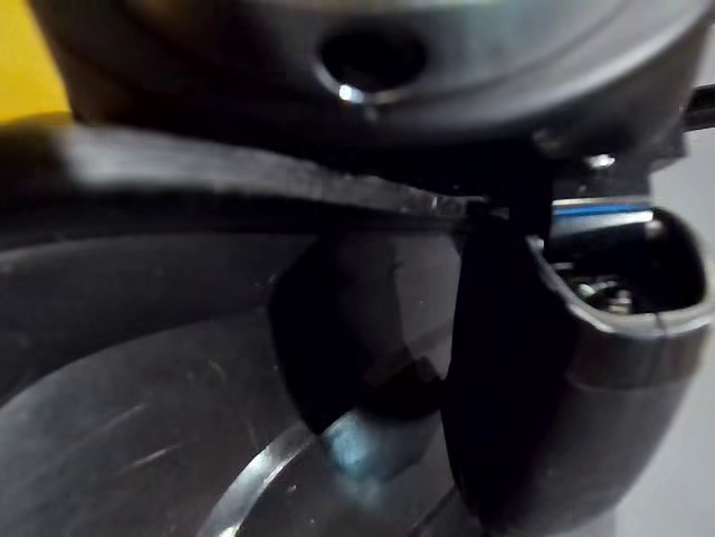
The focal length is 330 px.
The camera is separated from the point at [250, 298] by 61 mm.
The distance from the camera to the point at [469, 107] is 51 mm.
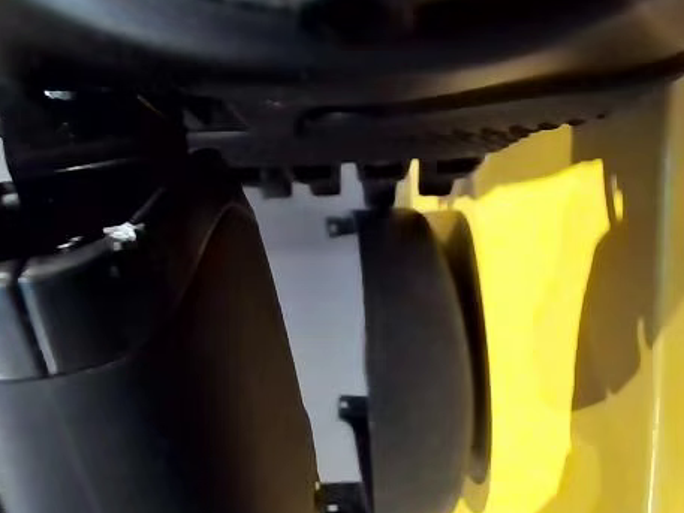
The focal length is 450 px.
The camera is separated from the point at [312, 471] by 96 mm.
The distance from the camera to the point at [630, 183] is 86 mm.
